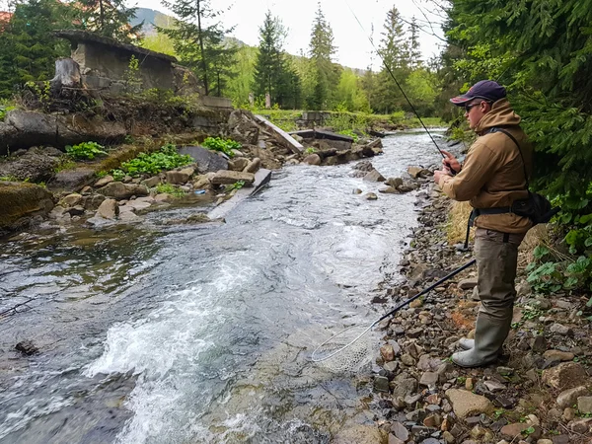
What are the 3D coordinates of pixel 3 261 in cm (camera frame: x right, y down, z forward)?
(-483, 66, 614)

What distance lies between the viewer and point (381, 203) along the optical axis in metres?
10.1

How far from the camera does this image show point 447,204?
8.72m

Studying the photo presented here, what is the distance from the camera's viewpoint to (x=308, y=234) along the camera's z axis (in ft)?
25.6

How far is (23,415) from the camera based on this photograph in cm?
303

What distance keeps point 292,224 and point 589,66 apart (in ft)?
20.7

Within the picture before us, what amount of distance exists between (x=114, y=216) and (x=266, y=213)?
3.60 m

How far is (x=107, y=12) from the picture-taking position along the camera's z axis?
2297 centimetres

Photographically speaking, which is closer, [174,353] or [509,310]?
[509,310]

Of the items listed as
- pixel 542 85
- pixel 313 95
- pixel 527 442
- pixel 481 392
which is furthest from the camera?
pixel 313 95

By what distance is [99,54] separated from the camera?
1552 centimetres

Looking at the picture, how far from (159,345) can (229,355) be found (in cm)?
77

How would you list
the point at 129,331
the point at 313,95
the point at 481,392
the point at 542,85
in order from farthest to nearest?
the point at 313,95 → the point at 129,331 → the point at 542,85 → the point at 481,392

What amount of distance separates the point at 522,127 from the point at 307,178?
37.7ft

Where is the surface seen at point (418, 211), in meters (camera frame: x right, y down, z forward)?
(2.96, -0.25, 8.95)

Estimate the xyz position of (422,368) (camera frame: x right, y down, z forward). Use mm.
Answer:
(1085, 1254, 3186)

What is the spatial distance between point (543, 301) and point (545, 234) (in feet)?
3.49

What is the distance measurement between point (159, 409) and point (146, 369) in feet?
1.97

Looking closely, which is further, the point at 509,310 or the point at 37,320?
the point at 37,320

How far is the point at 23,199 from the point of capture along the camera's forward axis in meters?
7.92

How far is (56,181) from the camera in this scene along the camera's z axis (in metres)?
10.2

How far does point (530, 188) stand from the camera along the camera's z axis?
2.98 m

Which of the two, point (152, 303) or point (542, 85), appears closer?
point (542, 85)
